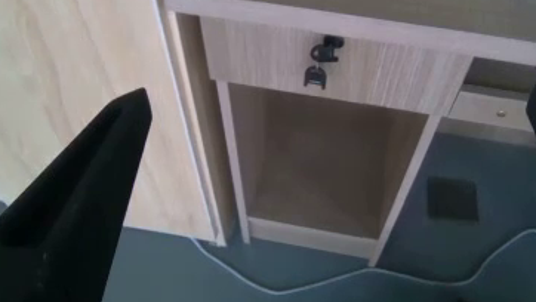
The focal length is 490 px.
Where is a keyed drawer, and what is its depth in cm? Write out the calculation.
Pixel: (388, 76)
Opposite edges: (207, 47), (454, 85)
Size in the image = √((454 - 207)² + (85 - 47)²) = 250 px
Real size ≈ 28.1 cm
Distance = focal length · real size / size in the image = 490 · 28.1 / 250 = 55.1 cm
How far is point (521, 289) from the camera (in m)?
1.041
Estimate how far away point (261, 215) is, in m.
0.988
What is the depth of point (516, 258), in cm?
107.8
